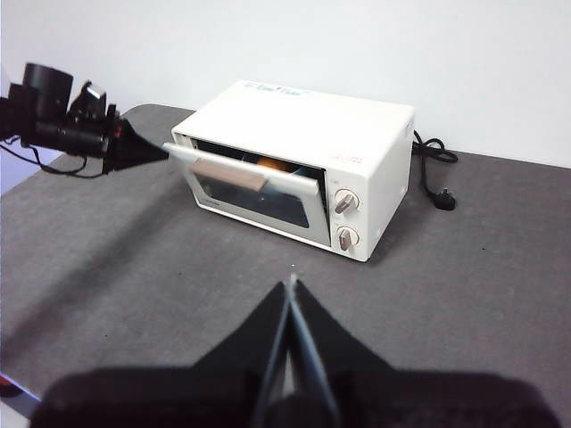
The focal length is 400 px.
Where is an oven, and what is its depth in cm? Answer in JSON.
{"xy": [357, 125], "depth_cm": 63.2}
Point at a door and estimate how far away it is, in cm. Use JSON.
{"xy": [245, 178], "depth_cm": 62.3}
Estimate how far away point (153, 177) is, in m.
0.93
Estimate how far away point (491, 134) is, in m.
0.85
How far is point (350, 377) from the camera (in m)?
0.06
